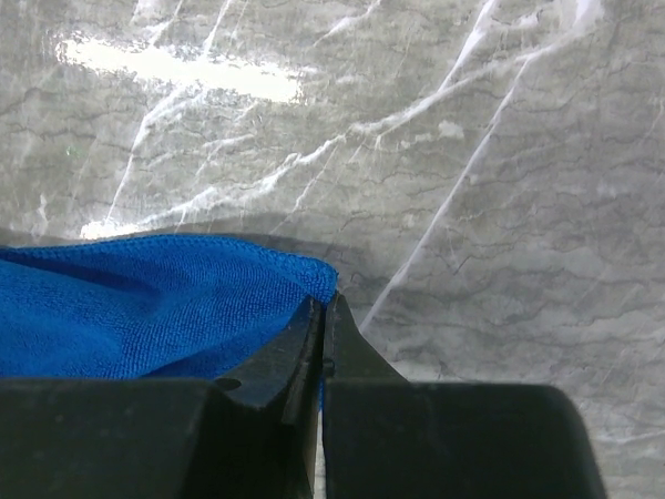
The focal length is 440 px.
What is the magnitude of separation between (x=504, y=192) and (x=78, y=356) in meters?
0.173

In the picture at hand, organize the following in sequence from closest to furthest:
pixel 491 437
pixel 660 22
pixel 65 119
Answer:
1. pixel 491 437
2. pixel 660 22
3. pixel 65 119

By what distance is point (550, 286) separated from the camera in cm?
15.9

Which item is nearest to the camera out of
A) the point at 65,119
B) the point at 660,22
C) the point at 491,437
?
the point at 491,437

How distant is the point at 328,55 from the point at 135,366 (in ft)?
0.437

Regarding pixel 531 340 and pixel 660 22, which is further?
pixel 531 340

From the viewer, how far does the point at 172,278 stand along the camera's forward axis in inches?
6.43

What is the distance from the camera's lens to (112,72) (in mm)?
152

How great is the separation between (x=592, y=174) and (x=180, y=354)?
0.530ft

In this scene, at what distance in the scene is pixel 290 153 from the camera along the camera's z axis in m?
0.154

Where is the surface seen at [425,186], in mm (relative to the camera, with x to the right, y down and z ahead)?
(33, -22, 153)

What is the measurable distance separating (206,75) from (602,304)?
0.165 metres

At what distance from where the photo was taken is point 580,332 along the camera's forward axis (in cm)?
16.2

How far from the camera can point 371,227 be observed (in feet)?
0.520

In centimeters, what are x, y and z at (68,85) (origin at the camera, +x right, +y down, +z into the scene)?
(-9.3, -5.8, 15.5)

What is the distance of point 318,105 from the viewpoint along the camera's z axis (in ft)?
0.489

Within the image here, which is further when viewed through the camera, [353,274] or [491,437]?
[353,274]

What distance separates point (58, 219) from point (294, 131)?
0.321 ft

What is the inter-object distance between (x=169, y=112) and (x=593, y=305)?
0.170 m

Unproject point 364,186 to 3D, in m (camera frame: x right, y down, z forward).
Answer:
(0.011, -0.022, 0.155)

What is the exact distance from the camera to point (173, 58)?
14.9cm

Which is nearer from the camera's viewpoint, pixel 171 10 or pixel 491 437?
pixel 491 437

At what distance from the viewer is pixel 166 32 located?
0.482 feet
